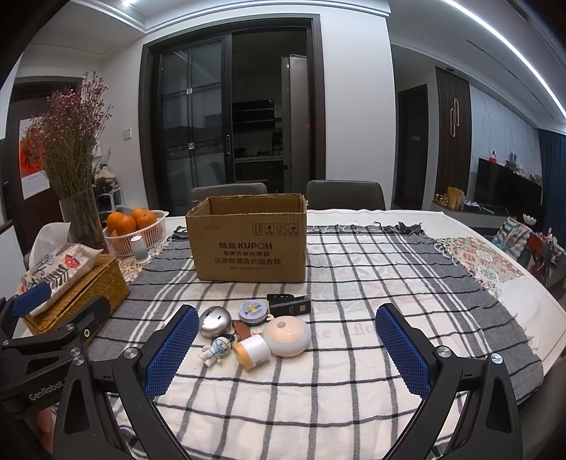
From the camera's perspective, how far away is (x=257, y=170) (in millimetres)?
3491

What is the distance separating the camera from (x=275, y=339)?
27.8 cm

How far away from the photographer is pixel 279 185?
3.574 metres

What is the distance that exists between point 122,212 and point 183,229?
138.0 cm

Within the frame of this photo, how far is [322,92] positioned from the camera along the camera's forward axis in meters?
1.328

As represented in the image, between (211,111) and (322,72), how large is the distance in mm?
935

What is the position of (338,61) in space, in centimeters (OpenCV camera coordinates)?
(40.1, -139.6, 119.9)

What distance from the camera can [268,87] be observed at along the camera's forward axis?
9.695ft

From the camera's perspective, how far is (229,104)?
1.433m

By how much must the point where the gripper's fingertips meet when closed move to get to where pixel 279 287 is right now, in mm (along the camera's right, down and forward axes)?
(-14, 51, 302)

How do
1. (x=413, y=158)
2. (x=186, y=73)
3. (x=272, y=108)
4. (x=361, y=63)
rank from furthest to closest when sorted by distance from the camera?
(x=272, y=108) > (x=413, y=158) > (x=186, y=73) > (x=361, y=63)

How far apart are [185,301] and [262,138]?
373.3 centimetres

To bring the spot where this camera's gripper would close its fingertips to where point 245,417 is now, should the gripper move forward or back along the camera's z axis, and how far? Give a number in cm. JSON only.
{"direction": "forward", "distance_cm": 6.4}

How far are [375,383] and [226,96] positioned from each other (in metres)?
1.884

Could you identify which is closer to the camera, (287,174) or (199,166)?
(199,166)

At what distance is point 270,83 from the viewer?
292.4cm

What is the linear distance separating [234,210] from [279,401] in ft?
1.400

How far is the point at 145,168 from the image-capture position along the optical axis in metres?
1.540

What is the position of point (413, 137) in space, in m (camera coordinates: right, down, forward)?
(1.986, -1.672, 2.701)

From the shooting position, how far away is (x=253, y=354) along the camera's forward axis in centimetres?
25.1

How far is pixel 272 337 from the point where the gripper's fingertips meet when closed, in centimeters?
17.9

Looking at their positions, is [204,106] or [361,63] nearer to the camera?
[361,63]

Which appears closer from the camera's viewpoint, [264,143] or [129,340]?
[129,340]

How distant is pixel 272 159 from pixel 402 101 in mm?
2495

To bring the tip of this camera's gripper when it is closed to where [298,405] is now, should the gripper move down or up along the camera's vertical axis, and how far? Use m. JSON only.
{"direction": "down", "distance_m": 0.158}

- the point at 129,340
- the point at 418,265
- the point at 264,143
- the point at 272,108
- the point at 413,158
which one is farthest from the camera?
the point at 264,143

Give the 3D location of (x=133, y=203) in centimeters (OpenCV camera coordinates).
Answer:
(-144.3, -37.6, 167.0)
